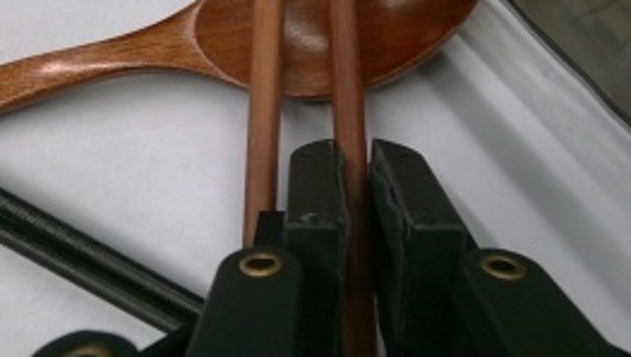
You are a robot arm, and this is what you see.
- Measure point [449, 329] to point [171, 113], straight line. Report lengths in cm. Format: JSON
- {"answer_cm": 8.0}
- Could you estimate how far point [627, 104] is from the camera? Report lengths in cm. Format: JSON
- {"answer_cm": 11.5}
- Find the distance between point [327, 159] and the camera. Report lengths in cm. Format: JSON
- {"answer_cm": 8.7}
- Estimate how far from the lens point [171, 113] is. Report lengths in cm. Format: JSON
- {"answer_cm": 12.2}
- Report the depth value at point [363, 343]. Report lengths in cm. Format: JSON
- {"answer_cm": 8.4}
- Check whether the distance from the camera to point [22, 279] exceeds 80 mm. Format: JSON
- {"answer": true}
